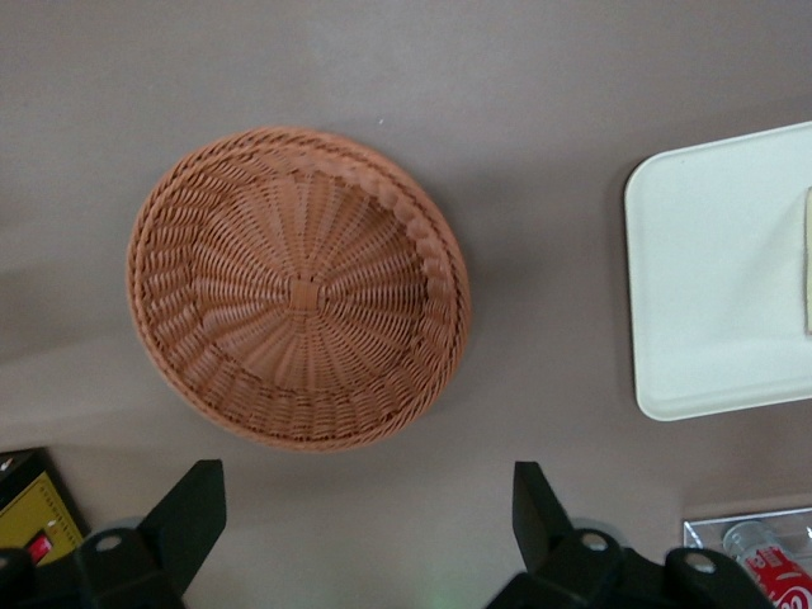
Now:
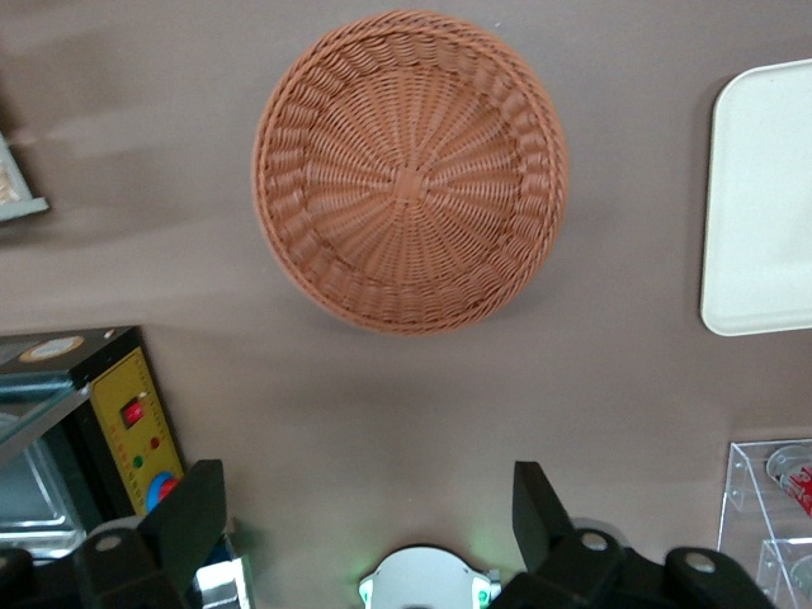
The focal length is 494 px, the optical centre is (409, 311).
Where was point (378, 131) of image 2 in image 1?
[264, 243]
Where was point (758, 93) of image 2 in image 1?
[668, 175]
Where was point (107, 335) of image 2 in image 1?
[4, 467]
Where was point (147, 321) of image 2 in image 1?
[53, 442]
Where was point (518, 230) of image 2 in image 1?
[428, 333]
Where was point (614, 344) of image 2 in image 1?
[550, 434]
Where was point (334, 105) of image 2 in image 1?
[215, 218]
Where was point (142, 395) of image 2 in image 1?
[51, 523]
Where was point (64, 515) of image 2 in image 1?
out of view
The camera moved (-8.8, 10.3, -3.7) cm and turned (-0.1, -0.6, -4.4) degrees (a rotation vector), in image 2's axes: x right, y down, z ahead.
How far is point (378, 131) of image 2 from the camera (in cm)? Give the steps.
Match in image 1: (264, 243)
Lens distortion: small
Corrected for the turn = (264, 243) rotated by (0.1, 0.6, 4.4) degrees = (275, 232)
Parallax in x = 275 − 378 = -103 px
Pixels from centre = 275 − 409 = -134 px
Depth = (focal length × move right − pixels from centre × move ahead) / parallax = (494 × (-8.8) − (-134) × (-3.7)) / (-103) = (-4347.2 − 495.8) / (-103) = -4843 / (-103) = 47.0 cm
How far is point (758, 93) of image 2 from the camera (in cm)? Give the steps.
Match in image 1: (668, 175)
Lens distortion: small
Corrected for the turn = (668, 175) rotated by (0.1, 0.6, 4.4) degrees = (685, 194)
Parallax in y = 194 − 93 = 101 px
Pixels from centre = 194 − 311 = -117 px
Depth = (focal length × move down − pixels from centre × move ahead) / parallax = (494 × 10.3 − (-117) × (-3.7)) / 101 = (5088.2 − 432.9) / 101 = 4655.3 / 101 = 46.1 cm
